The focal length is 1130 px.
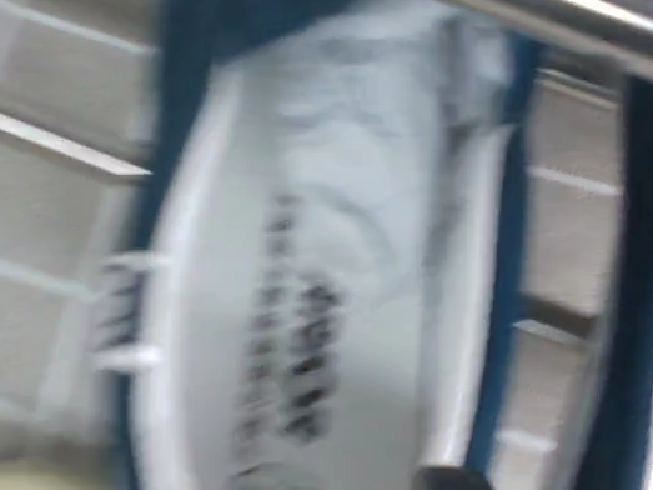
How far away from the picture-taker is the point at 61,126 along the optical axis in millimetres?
358

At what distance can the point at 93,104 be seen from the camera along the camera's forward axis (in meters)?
0.36

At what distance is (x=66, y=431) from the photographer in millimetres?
334

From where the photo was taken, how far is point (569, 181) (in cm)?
36.1

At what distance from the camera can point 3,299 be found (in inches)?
13.52

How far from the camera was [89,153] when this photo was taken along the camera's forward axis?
356 millimetres

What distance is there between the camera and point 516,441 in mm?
336

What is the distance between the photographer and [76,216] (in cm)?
35.2
